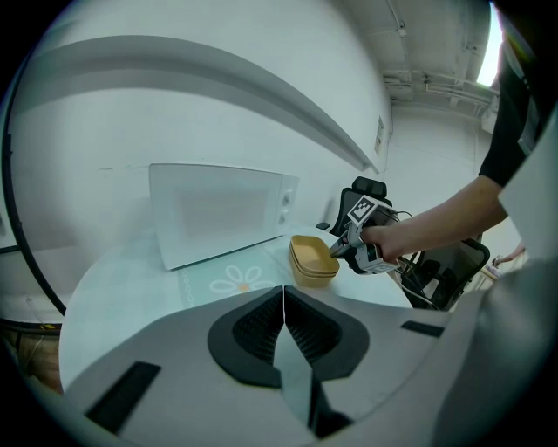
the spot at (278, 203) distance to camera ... 45 centimeters
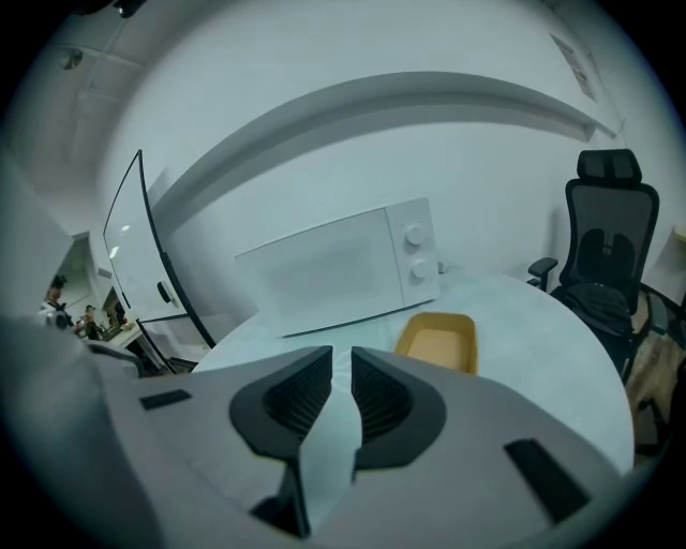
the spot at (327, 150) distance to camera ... 59 centimeters
